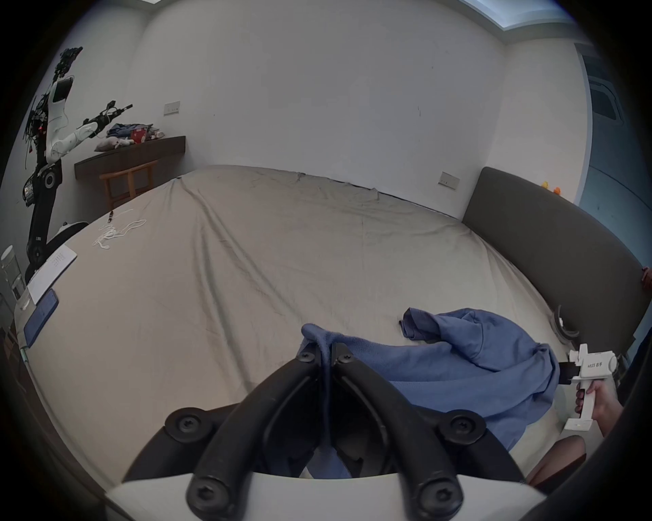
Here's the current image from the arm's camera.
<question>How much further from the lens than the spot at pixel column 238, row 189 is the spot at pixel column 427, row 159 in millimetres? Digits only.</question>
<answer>360</answer>
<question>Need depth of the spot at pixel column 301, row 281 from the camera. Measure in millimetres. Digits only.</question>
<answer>362</answer>
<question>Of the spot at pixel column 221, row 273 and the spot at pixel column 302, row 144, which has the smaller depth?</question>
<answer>spot at pixel column 221, row 273</answer>
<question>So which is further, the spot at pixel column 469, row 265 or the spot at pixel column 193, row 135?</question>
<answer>spot at pixel column 193, row 135</answer>
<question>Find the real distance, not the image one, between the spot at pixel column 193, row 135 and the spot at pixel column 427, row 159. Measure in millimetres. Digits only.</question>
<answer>1685</answer>
